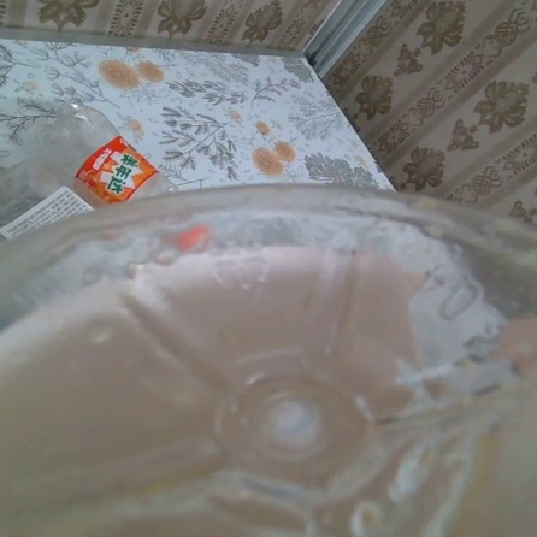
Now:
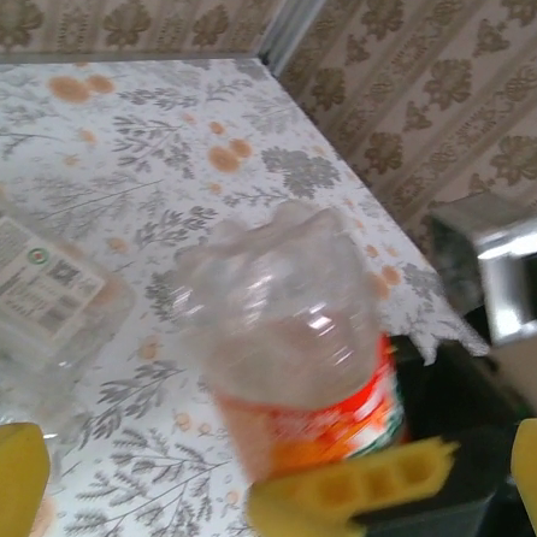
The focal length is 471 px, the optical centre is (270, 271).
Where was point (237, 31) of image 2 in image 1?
[289, 29]
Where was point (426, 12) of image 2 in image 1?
[488, 30]
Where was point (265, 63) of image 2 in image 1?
[312, 63]
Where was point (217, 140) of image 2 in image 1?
[262, 140]
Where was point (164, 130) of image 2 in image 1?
[211, 126]
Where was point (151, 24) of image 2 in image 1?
[205, 14]
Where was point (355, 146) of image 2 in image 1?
[395, 158]
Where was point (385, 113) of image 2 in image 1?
[431, 129]
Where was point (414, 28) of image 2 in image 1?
[473, 45]
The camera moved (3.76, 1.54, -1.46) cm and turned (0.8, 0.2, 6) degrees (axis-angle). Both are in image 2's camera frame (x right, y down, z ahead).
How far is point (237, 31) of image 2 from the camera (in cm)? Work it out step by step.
Match in image 1: (289, 29)
Lens distortion: small
Without the rotation = (289, 29) rotated by (-0.8, -0.2, -6) degrees = (262, 37)
Disparity in x = 262 - 237 = 25 px
Pixels from centre = 262 - 270 = -8 px
Depth = (focal length * move right - pixels from centre * move ahead) / disparity = (471 * 3.76 - (-8) * (-1.46)) / 25 = (1770.96 - 11.68) / 25 = 1759.28 / 25 = 70.4 cm
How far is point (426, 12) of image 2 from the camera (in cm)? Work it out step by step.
Match in image 1: (488, 30)
Lens distortion: small
Without the rotation = (488, 30) rotated by (-0.8, -0.2, -6) degrees = (459, 17)
Disparity in x = 459 - 426 = 33 px
Pixels from centre = 459 - 270 = 189 px
Depth = (focal length * move right - pixels from centre * move ahead) / disparity = (471 * 3.76 - 189 * (-1.46)) / 33 = (1770.96 - (-275.94)) / 33 = 2046.9 / 33 = 62.0 cm
